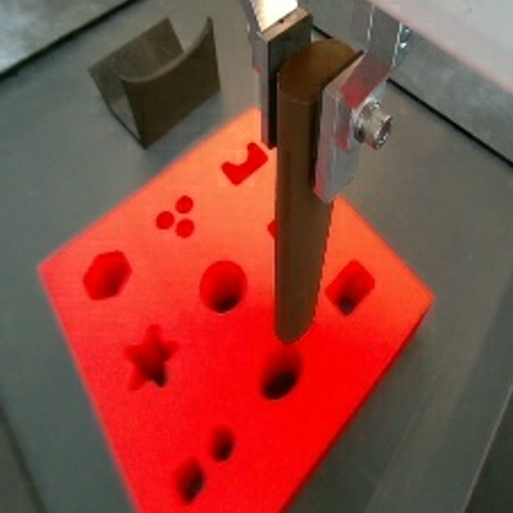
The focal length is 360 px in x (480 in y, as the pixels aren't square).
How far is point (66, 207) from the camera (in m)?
0.382
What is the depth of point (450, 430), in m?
0.281
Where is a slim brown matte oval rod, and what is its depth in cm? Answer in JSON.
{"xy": [303, 221], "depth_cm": 15.6}
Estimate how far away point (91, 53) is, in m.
0.508
